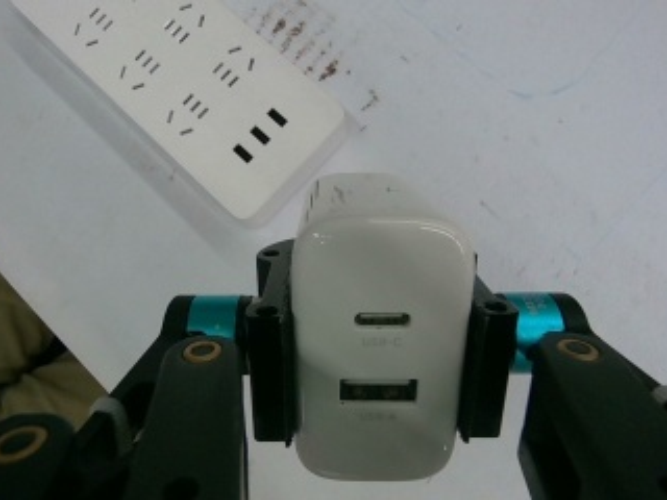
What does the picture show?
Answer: A black gripper holds a white charger with USB ports above a white surface, with a white power strip lying nearby.
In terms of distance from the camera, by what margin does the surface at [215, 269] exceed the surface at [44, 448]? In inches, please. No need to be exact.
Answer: Around 9 in
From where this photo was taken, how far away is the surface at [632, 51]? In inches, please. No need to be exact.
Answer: Around 11 in
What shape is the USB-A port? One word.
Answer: Rectangular
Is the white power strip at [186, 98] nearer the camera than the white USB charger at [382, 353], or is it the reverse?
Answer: The white USB charger
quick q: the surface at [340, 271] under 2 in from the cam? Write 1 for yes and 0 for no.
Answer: 0
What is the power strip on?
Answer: The power strip is on a white table-like surface.
